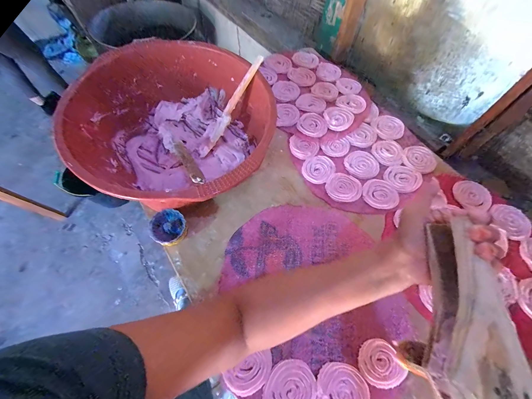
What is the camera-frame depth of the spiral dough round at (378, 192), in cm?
51.6
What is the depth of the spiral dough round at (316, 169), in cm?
54.0
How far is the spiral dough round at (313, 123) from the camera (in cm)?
58.6
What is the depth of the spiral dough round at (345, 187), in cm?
52.1
